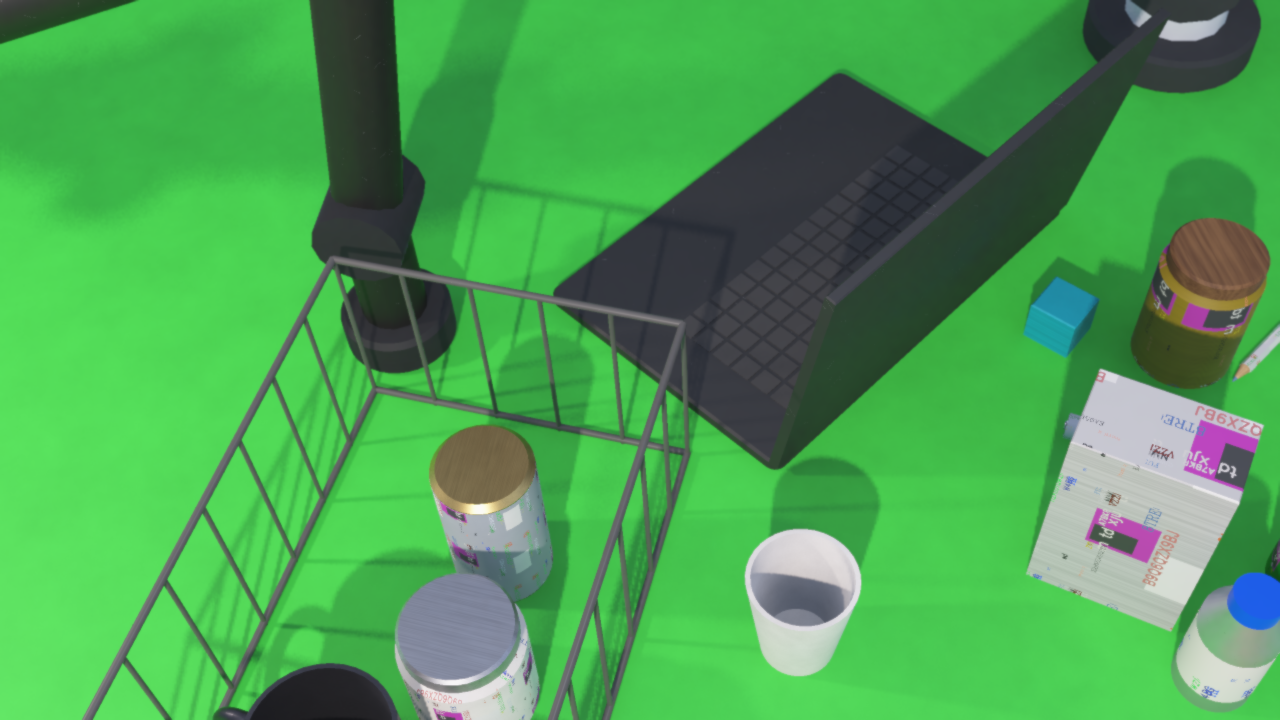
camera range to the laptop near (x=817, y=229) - 1.135 meters
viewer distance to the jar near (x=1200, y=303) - 0.966 meters
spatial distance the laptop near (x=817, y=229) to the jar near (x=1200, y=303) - 0.298 meters
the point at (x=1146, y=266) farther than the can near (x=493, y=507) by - 0.248 meters
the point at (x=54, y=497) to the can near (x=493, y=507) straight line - 0.369 meters
